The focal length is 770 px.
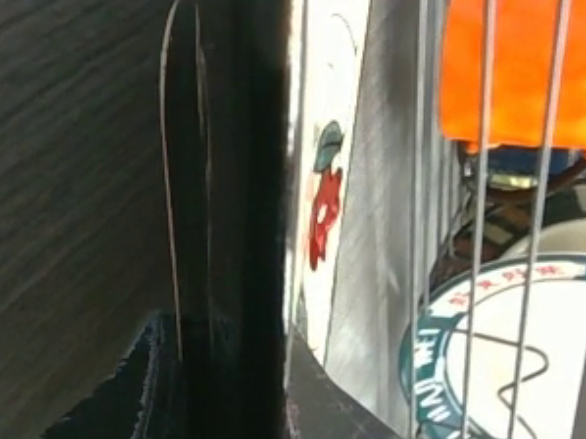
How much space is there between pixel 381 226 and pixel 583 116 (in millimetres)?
107

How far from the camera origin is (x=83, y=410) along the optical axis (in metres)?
0.090

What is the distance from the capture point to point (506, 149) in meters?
0.401

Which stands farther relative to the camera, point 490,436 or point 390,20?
point 490,436

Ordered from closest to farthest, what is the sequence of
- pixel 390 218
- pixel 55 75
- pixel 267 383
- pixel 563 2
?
pixel 267 383 → pixel 55 75 → pixel 563 2 → pixel 390 218

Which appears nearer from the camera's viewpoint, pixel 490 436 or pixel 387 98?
pixel 387 98

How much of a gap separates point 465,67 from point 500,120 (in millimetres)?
30

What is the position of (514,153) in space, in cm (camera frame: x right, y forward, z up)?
(11.2, 40.0, 3.3)

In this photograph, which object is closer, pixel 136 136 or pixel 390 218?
pixel 136 136

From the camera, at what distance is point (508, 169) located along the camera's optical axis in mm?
403

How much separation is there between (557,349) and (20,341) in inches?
14.00

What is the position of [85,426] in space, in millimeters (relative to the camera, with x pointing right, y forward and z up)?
(-23, 84, -23)

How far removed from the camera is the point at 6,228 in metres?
0.139

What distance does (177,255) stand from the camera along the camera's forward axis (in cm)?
19.9

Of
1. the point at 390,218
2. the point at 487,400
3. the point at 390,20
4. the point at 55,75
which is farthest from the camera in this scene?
the point at 487,400

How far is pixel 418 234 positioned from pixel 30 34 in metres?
0.356

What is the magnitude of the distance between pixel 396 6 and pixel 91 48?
227 millimetres

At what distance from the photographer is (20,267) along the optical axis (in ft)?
0.473

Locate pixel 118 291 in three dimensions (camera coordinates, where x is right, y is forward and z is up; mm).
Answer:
(-41, 178, -17)

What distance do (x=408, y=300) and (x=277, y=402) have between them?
399mm

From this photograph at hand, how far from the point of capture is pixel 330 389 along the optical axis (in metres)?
0.099

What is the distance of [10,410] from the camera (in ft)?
0.485

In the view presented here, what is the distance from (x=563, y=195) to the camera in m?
0.429
